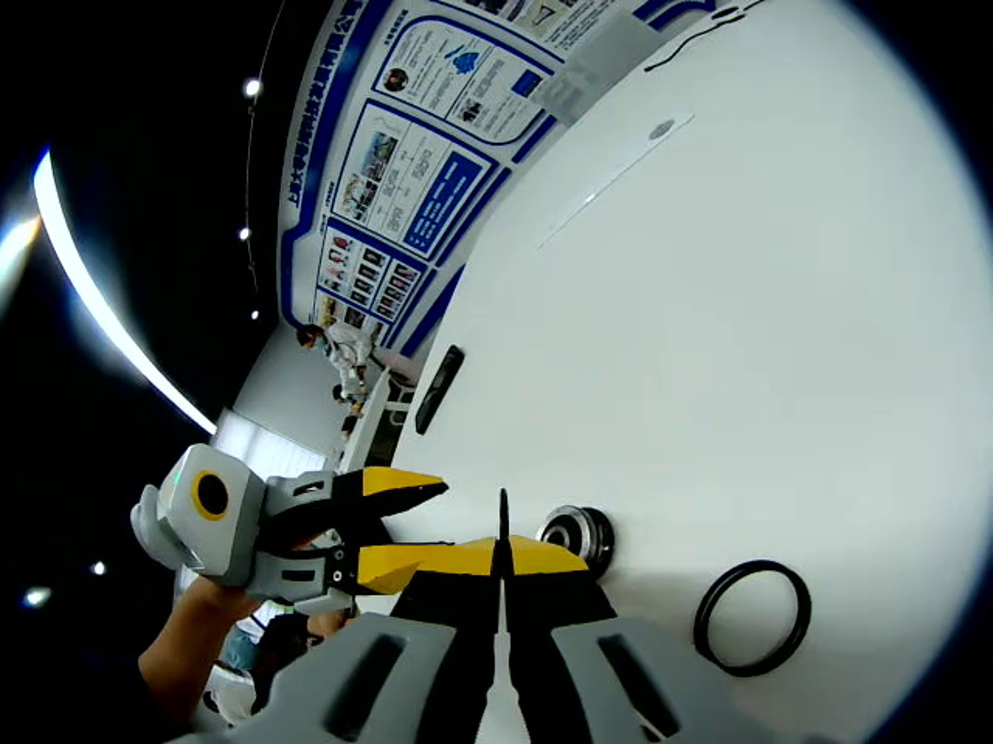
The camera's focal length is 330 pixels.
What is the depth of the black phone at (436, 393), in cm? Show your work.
Actual size: about 15.6 cm
Endpoints: (417, 432), (459, 348)
Size in the image = sqrt((459 - 417)^2 + (432 - 348)^2) = 94 px
Distance from the camera = focal length * actual size / size in the image = 330 * 15.6 / 94 = 54.8 cm
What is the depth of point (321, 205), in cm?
226.2
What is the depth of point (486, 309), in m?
0.54
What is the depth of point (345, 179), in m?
2.03
